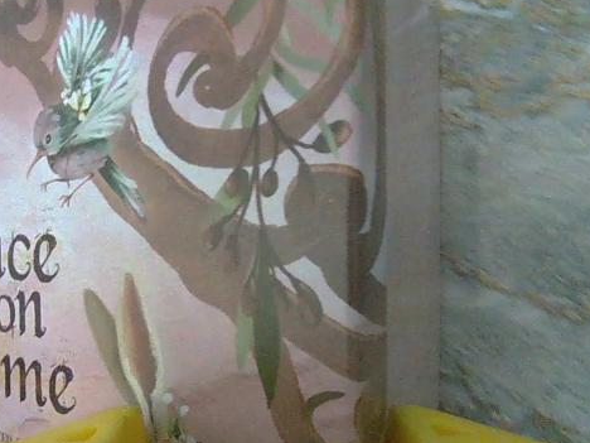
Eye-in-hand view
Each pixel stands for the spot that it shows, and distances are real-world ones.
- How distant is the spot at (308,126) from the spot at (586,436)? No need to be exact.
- around 11 cm
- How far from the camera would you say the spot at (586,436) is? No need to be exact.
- around 13 cm
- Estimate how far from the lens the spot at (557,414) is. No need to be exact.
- around 13 cm
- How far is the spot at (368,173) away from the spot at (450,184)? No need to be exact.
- around 8 cm
